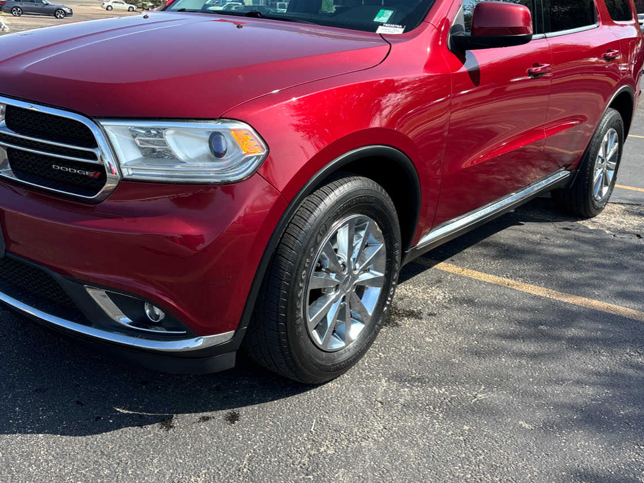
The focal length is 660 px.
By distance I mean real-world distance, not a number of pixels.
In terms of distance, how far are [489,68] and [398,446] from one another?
181 cm

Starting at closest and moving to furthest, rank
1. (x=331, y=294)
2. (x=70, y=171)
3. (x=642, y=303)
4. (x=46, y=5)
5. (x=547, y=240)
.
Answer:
(x=70, y=171), (x=331, y=294), (x=642, y=303), (x=547, y=240), (x=46, y=5)

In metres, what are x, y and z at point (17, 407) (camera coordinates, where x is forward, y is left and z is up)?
(2.50, 1.14, -0.62)

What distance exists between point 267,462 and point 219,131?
1.15m

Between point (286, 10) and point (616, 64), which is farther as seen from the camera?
point (616, 64)

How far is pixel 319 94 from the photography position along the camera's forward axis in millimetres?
2307

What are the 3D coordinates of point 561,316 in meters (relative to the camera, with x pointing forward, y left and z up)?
(3.58, -1.26, -0.39)

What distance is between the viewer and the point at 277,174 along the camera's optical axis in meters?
2.17

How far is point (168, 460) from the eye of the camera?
2307mm

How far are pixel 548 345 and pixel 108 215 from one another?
7.21 feet

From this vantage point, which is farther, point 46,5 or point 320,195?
point 46,5

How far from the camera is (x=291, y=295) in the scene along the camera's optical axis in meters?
2.36

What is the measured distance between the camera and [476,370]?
118 inches

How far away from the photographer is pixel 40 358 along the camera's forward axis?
282 cm

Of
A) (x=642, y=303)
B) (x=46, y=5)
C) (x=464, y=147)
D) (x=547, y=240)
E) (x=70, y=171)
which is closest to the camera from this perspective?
(x=70, y=171)

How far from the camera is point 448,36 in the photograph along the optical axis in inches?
117

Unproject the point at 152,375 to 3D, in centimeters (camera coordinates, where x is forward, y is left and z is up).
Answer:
(280, 71, -56)

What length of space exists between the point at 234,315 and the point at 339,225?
0.55 metres

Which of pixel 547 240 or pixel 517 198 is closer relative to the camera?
pixel 517 198

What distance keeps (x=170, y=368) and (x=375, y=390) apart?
925mm

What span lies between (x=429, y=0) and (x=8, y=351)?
2436 mm

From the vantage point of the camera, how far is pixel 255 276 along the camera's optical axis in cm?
225

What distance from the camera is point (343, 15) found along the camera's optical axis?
3138 mm
